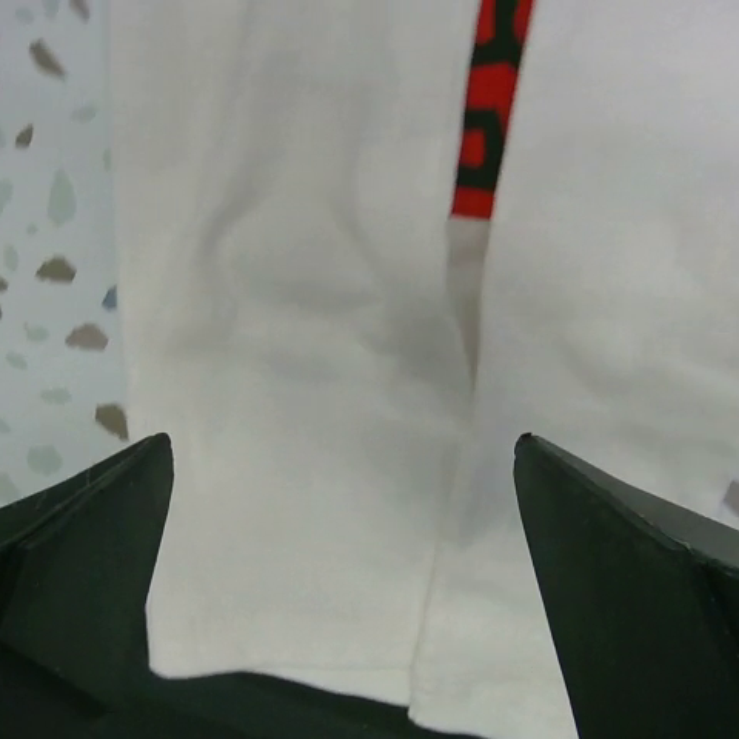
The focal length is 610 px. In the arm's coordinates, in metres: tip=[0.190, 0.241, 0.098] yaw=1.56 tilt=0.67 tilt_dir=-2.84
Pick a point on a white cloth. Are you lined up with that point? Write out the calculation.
White cloth: pixel (665, 154)
Going straight down, the gripper lands at: (401, 370)
Error right in the image ≈ 0.086 m
Error up in the image ≈ 0.077 m
Image right, in the arm's axes = (cos(yaw), sin(yaw)) = (cos(1.56), sin(1.56)) = (0.011, 1.000)
Image up, in the arm's axes = (-sin(yaw), cos(yaw)) = (-1.000, 0.011)
Move = error right × image right + error up × image up = 0.086 × (0.011, 1.000) + 0.077 × (-1.000, 0.011) = (-0.076, 0.087) m
Target = tip + move = (0.190, 0.241) + (-0.076, 0.087) = (0.114, 0.328) m
Length of the move = √((-0.076)² + 0.087²) = 0.116 m
Lined up (within 0.02 m)? 0.116 ≥ 0.02, so no
